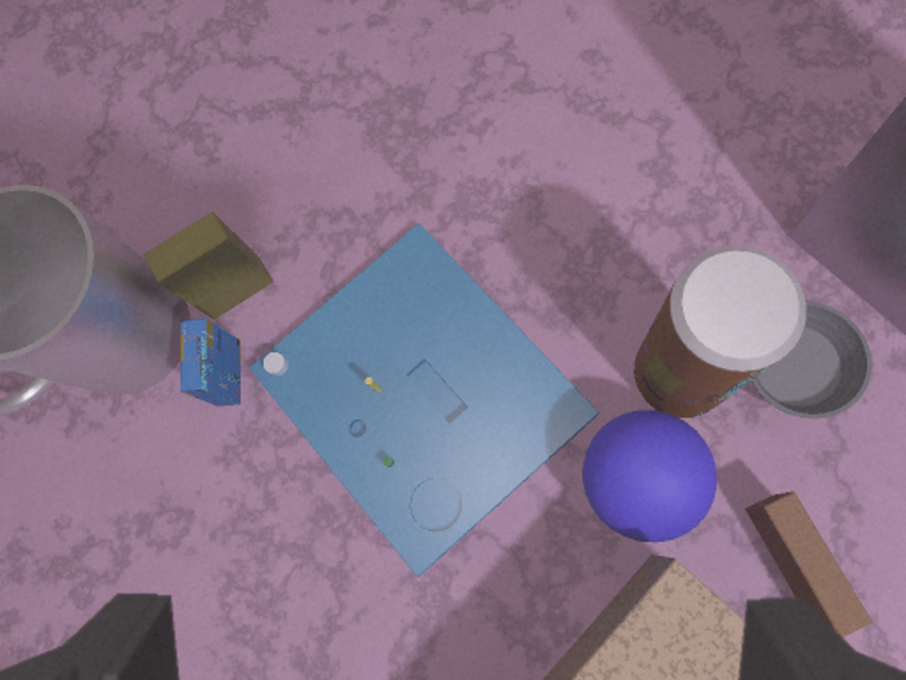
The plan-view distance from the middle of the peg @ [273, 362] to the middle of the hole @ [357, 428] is 63 mm.
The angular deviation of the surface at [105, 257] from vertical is 1 deg.
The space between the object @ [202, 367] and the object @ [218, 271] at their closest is 15 mm.
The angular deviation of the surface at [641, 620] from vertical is 89 deg.
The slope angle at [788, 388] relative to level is 0 deg.
